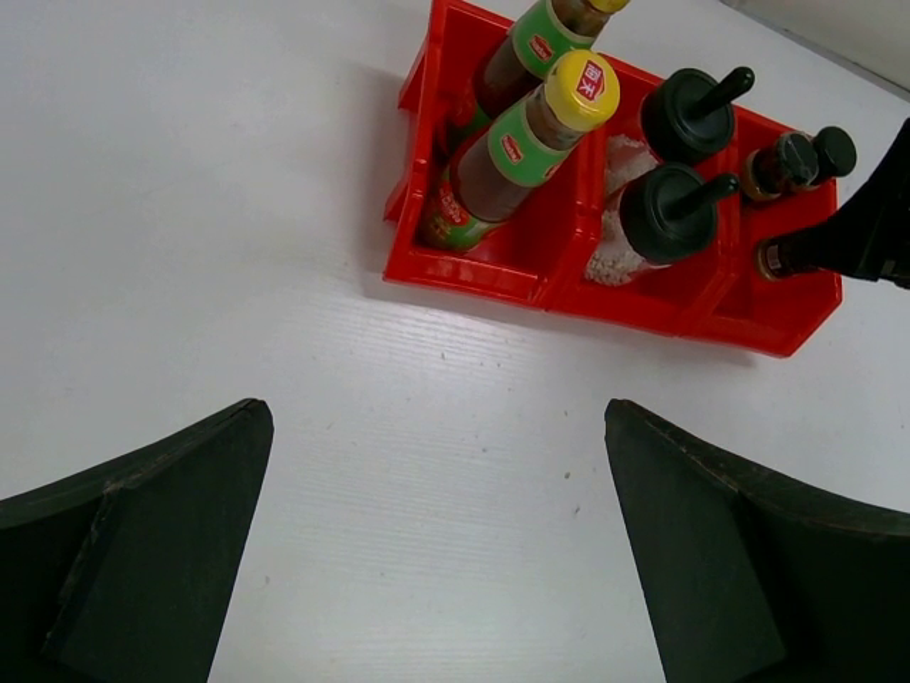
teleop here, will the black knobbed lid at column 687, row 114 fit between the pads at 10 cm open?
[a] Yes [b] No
[a]
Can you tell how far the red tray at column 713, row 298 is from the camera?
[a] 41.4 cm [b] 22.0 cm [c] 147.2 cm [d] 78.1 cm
[a]
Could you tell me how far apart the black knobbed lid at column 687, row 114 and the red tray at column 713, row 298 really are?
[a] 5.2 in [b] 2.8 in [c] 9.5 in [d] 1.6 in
[a]
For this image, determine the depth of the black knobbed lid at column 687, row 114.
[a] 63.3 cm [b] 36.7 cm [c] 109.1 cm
[b]
